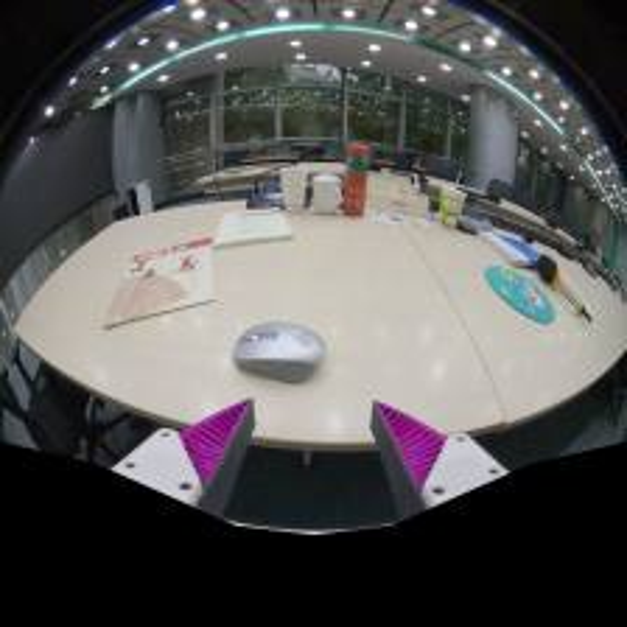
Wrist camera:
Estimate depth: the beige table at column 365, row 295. 37 cm
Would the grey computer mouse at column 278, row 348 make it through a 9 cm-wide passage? yes
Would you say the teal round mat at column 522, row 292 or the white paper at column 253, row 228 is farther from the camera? the white paper
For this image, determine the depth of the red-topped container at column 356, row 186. 63 cm
